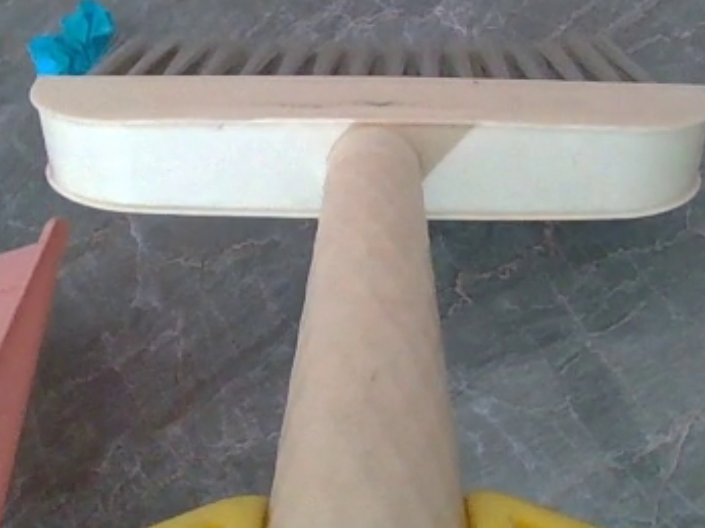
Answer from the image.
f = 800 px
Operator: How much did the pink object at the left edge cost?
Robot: Can't tell from the photo
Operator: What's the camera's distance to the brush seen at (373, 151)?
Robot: 15.6 cm
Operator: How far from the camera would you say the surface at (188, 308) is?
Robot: 29.3 cm
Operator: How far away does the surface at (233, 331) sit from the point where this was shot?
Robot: 28.0 cm
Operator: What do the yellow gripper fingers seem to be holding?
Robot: The handle of a broom or brush
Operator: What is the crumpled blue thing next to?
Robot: The left end of the bristles
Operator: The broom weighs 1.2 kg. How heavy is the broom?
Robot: The broom weighs 1.2 kg.
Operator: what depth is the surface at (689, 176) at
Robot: 17.7 cm
